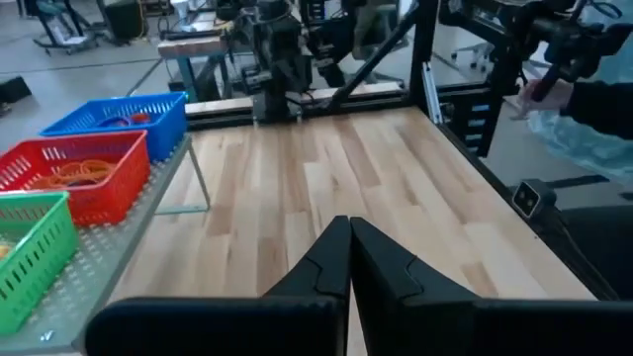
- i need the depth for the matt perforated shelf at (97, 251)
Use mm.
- about 299 mm
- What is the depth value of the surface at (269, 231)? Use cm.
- about 48.1 cm
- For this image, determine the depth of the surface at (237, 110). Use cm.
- about 77.2 cm
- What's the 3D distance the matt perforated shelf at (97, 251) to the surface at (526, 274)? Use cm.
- about 48.0 cm
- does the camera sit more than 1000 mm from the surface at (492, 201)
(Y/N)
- N
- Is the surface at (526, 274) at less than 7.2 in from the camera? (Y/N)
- N
